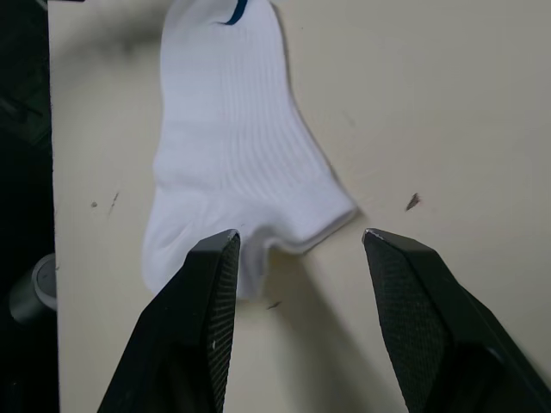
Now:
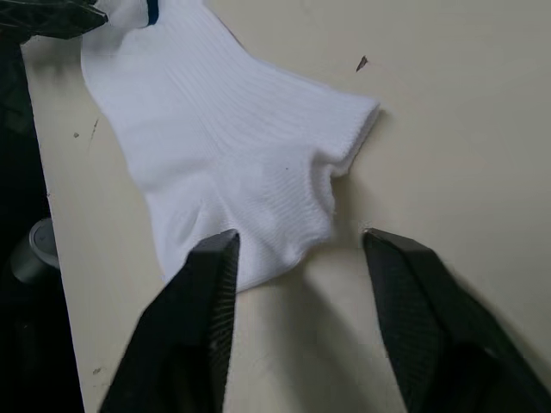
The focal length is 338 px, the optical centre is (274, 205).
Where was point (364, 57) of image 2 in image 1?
[416, 194]
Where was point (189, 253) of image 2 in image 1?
on the gripper
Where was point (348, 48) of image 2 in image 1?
[398, 179]
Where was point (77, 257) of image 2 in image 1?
[79, 354]
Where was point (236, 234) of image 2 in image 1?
on the gripper
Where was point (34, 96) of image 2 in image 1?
[55, 146]
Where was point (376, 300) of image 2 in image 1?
on the gripper
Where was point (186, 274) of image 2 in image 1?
on the gripper
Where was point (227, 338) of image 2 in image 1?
on the gripper
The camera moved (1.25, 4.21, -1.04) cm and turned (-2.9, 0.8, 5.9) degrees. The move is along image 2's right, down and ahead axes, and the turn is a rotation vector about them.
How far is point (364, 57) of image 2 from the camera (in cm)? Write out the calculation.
Match in image 1: (416, 194)
Lens distortion: small
Corrected for the turn = (416, 194) rotated by (2.9, -0.8, -5.9) degrees = (408, 163)
Parallax in y = 163 - 57 = 106 px
Pixels from centre = 163 - 205 = -42 px
Depth = (focal length * move down - pixels from centre * move ahead) / parallax = (338 * 4.21 - (-42) * (-1.04)) / 106 = (1422.98 - 43.68) / 106 = 1379.3 / 106 = 13.0 cm
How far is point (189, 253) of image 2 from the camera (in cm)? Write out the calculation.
Match in image 1: it moves with the camera, so can't triangulate
Depth by eye ~ 7.6 cm
